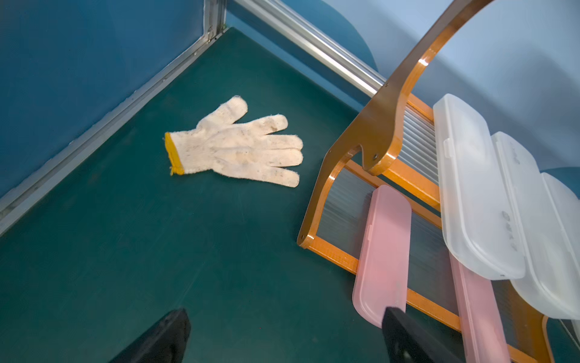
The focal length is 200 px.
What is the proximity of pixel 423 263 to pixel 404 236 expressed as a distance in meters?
0.076

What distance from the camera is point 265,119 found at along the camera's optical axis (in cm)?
34.5

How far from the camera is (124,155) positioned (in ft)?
0.833

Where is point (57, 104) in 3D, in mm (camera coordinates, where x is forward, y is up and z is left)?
(236, 102, 266)

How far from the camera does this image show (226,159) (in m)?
0.294

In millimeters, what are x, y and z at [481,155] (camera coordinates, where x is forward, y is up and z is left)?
(215, 42, -207)

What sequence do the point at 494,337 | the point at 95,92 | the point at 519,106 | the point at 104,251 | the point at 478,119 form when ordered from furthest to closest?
the point at 519,106, the point at 494,337, the point at 95,92, the point at 478,119, the point at 104,251

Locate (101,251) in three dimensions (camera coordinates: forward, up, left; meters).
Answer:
(0.211, -0.052, 0.192)

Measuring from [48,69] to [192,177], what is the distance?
17.1 cm

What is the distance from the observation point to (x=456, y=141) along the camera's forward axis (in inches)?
8.38

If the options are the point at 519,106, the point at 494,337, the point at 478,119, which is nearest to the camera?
the point at 478,119

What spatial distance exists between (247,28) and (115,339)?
522mm

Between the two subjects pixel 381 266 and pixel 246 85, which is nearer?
pixel 381 266

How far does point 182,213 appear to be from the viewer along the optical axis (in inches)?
9.94

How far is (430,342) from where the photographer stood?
69 millimetres

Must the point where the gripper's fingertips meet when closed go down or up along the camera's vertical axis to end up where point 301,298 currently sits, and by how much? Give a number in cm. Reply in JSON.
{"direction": "down", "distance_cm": 7.2}

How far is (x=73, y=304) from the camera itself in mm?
189

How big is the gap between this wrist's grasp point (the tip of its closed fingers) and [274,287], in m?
0.173

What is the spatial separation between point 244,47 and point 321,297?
17.83 inches

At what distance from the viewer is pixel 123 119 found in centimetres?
28.2

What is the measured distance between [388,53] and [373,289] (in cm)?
39.9

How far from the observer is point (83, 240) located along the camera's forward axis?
21.0 centimetres

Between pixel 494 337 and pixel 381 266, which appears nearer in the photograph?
pixel 381 266

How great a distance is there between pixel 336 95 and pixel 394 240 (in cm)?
31.7

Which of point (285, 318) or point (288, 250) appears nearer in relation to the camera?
point (285, 318)

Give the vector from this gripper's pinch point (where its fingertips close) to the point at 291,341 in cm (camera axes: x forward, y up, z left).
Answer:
(14.7, -11.0, -0.7)

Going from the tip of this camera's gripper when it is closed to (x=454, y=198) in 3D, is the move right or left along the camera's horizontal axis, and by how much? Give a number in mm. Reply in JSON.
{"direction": "right", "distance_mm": 150}
